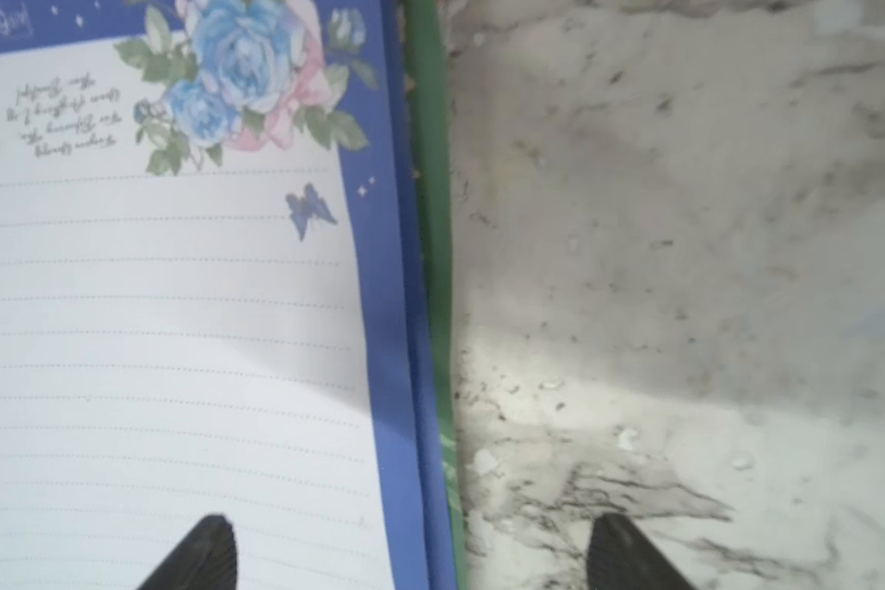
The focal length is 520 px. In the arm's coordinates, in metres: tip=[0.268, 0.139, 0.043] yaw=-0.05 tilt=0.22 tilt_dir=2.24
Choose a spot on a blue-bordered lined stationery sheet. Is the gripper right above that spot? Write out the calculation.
Blue-bordered lined stationery sheet: at (68, 169)
Where the gripper would land: (421, 439)
Gap right in the picture ≈ -0.085 m
Gap up in the picture ≈ 0.058 m
Picture right, in the arm's axes = (cos(yaw), sin(yaw)) = (cos(-0.05), sin(-0.05)) = (0.999, -0.050)
Picture up, in the arm's axes = (-sin(yaw), cos(yaw)) = (0.050, 0.999)
Move = gap right × picture right + gap up × picture up = -0.085 × (0.999, -0.050) + 0.058 × (0.050, 0.999) = (-0.082, 0.062) m
Goal = tip + move = (0.268, 0.139) + (-0.082, 0.062) = (0.186, 0.201) m
Length of the move = √((-0.082)² + 0.062²) = 0.103 m
Lined up (within 0.02 m)? 0.103 ≥ 0.02, so no
